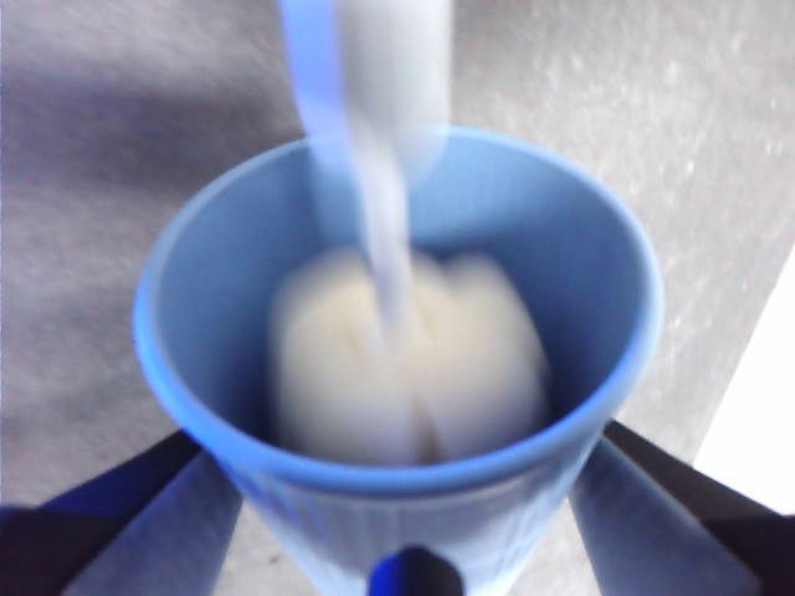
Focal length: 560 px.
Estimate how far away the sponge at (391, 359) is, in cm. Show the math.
True span ~ 5.7 cm
Edges: (271, 353), (547, 368)
Apparent span = sqrt((547 - 271)**2 + (368 - 353)**2) = 276 px
Distance from the camera = focal length * true span / apparent span = 560 * 5.7 / 276 = 11.6 cm
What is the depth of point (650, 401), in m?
0.510
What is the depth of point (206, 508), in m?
0.102
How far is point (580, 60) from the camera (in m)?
0.237
